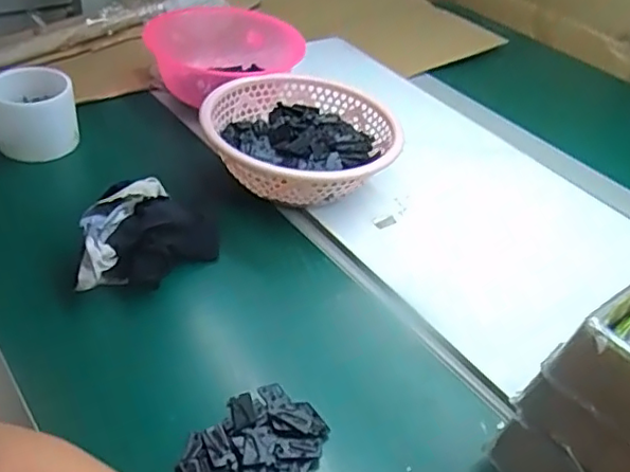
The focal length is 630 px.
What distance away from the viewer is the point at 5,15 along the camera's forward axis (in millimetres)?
992

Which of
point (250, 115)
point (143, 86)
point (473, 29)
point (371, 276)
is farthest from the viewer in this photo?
point (473, 29)

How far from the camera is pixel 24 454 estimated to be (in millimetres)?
317

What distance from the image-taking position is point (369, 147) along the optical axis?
0.68m

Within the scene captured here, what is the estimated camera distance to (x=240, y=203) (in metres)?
0.65

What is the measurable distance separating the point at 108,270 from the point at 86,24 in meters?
0.47

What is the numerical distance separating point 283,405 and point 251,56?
551 mm

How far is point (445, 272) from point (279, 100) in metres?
0.27

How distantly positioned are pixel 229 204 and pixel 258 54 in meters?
0.31

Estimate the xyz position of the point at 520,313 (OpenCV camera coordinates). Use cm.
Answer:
(22.0, 8.4, 69.5)

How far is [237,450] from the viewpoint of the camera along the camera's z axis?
442 millimetres

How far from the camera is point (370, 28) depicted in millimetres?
1063

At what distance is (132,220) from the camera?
1.845 ft

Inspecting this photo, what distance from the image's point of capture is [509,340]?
0.67 m

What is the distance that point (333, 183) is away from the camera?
59.7 centimetres

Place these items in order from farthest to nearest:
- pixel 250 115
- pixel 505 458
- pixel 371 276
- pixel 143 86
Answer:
1. pixel 143 86
2. pixel 250 115
3. pixel 371 276
4. pixel 505 458

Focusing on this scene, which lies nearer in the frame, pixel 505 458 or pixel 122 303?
pixel 505 458

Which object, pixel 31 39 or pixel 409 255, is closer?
pixel 409 255

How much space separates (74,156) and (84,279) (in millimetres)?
259

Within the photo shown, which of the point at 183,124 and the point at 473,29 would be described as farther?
the point at 473,29

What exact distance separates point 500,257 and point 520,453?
32.5 centimetres

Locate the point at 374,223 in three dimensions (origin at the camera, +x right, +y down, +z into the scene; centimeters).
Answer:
(6.0, -1.2, 65.3)

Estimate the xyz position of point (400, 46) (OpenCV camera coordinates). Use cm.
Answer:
(14.3, -31.8, 107.0)
